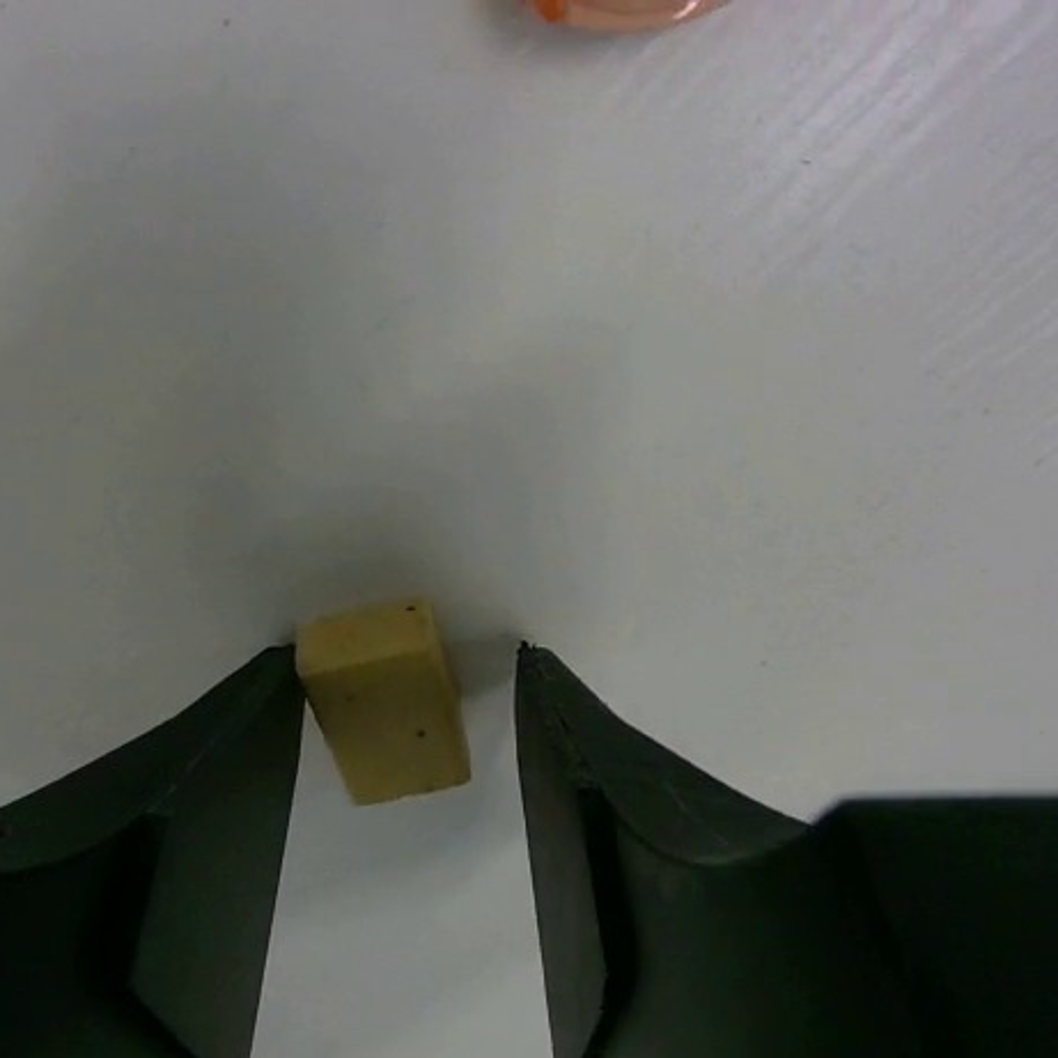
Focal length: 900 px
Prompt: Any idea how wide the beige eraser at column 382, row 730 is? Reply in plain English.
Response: The breadth of the beige eraser at column 382, row 730 is about 2.3 cm.

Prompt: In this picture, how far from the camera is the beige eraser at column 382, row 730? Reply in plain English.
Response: Looking through the camera, the beige eraser at column 382, row 730 is about 14.3 cm away.

